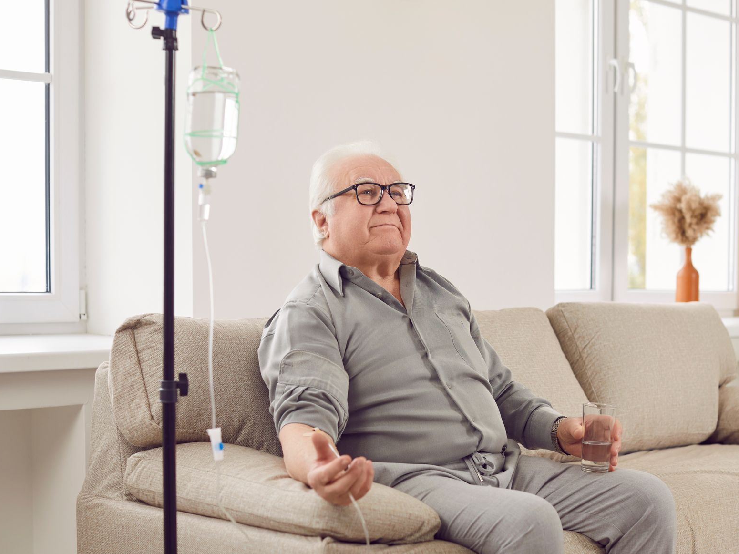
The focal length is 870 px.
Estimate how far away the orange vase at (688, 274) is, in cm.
376.4
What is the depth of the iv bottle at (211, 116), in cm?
126.7
